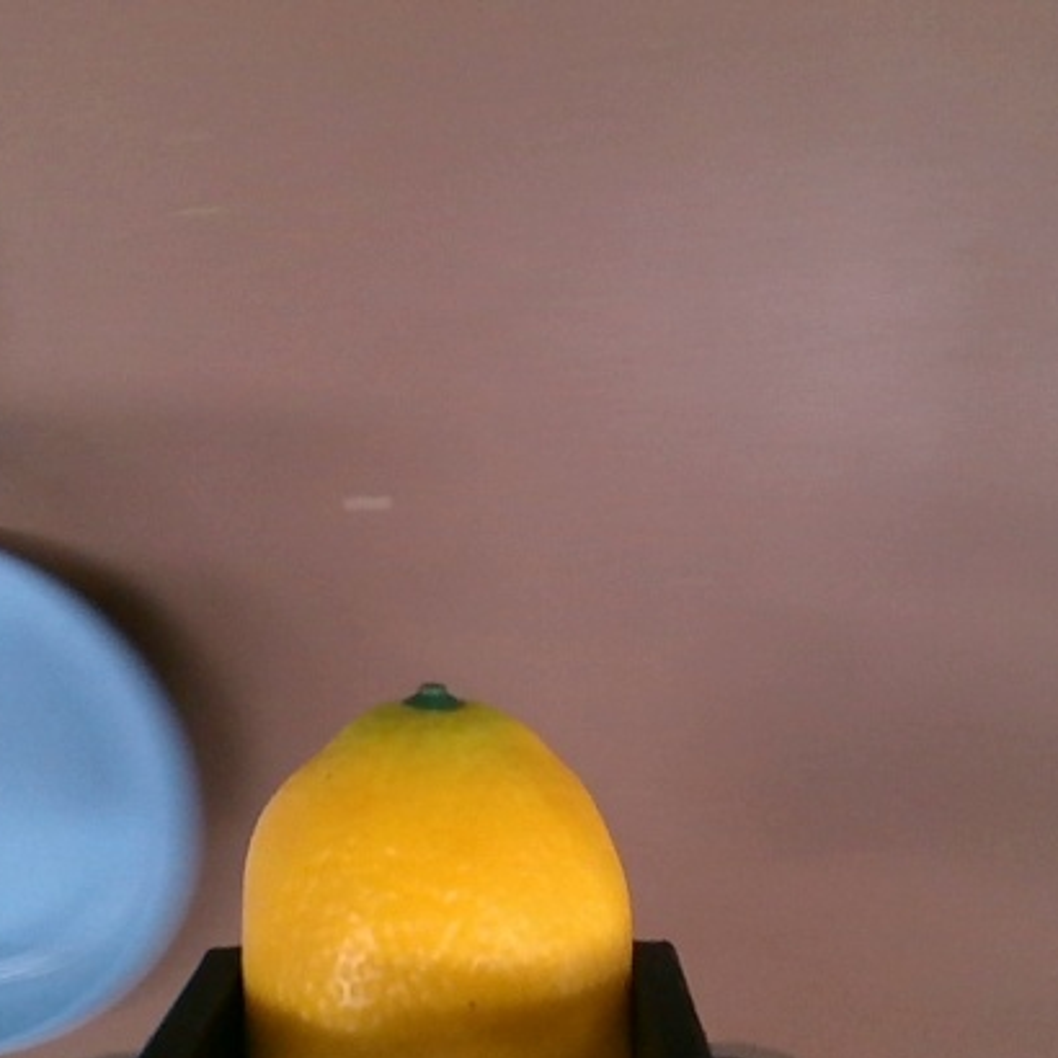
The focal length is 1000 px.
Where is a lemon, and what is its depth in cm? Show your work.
Location: (437, 896)
Endpoints: (243, 961), (628, 961)
Span in the image = 628 - 243 = 385 px
True span ≈ 5.5 cm
Depth = focal length * true span / span in the image = 1000 * 5.5 / 385 = 14.3 cm
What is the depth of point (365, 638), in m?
0.351
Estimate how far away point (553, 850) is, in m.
0.141
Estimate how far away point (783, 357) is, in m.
0.333
